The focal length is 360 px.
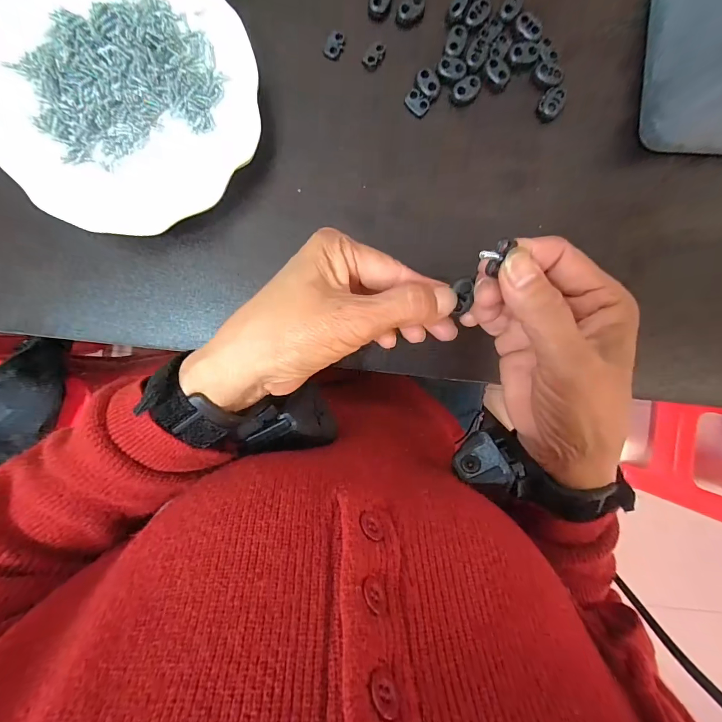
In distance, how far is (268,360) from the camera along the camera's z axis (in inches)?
6.52

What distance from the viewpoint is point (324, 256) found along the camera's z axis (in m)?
0.178

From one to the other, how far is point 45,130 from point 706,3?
0.419 meters

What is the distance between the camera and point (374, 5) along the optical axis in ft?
0.842

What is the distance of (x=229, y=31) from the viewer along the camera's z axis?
242 millimetres

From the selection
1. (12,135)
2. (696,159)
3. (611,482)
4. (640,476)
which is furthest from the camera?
(640,476)

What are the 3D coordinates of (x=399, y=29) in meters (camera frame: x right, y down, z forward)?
(0.028, -0.240, 0.262)

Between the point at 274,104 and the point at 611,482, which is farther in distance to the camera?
the point at 274,104

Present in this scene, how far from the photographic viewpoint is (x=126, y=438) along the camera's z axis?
0.587ft

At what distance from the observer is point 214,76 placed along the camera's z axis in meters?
0.251

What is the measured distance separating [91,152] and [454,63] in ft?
0.879

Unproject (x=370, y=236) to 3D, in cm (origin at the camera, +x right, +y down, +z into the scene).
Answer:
(0.7, -9.5, 27.4)

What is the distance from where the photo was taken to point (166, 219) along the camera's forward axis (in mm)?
252

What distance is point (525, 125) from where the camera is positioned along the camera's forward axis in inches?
10.58

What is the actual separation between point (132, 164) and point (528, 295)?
0.934ft

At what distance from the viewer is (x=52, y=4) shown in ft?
0.785

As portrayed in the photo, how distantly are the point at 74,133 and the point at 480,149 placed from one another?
290 mm

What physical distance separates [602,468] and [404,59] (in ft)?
0.983

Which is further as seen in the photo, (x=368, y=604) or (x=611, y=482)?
(x=611, y=482)

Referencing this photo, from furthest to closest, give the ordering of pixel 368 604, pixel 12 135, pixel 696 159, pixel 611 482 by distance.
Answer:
pixel 696 159 → pixel 12 135 → pixel 611 482 → pixel 368 604

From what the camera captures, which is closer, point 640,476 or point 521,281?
point 521,281

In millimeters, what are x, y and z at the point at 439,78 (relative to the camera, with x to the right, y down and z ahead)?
(56, -203, 259)

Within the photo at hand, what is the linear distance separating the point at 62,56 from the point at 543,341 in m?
0.355
